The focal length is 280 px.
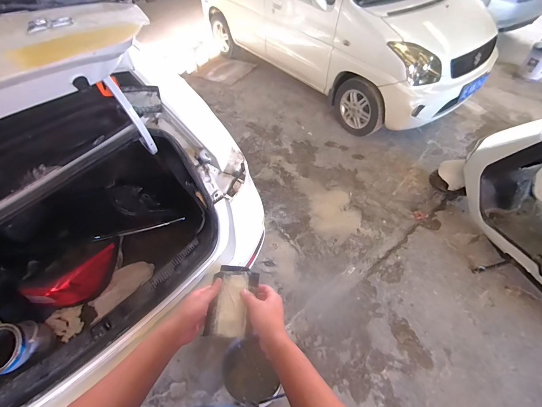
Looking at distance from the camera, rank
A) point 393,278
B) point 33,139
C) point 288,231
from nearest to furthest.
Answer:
point 33,139 < point 393,278 < point 288,231

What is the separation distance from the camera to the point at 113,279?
4.017ft

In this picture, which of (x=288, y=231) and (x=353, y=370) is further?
(x=288, y=231)

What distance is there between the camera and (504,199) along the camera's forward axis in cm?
180.6

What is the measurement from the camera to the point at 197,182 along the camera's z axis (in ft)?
3.148

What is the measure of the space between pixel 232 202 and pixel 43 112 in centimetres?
69.2

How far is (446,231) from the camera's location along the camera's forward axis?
6.949 feet

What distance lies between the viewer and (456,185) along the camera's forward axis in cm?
207.5

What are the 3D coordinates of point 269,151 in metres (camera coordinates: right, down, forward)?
(-0.018, -0.523, 2.761)

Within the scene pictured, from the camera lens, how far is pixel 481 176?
1.746m

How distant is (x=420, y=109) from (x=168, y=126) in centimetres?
227.7

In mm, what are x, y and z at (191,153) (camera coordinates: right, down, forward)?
(-274, -172, 950)

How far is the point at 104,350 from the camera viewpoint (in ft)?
3.166

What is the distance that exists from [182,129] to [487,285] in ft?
6.846

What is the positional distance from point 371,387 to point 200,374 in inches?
36.49

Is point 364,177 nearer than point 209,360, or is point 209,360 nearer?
point 209,360

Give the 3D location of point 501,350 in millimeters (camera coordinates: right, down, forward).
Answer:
(1312, 836, 1574)

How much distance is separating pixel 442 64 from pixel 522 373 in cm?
223.4

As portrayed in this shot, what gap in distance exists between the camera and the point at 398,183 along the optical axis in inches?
97.04

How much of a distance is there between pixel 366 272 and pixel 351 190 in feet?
2.526

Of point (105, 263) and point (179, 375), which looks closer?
point (105, 263)

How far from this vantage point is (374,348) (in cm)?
157.3

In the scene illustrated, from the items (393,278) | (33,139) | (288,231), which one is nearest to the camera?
(33,139)
